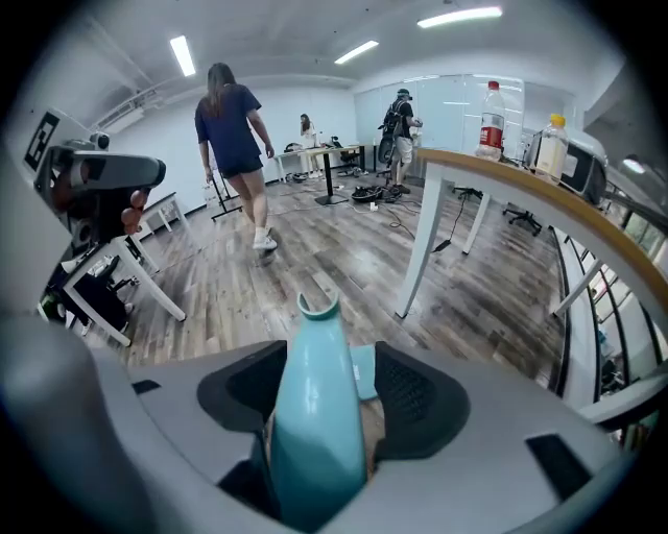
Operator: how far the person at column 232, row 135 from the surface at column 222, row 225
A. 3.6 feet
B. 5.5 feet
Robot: B
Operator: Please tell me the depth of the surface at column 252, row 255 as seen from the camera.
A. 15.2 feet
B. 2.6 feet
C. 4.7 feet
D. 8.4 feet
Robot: C
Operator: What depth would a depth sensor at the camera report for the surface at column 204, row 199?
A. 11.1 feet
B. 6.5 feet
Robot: A
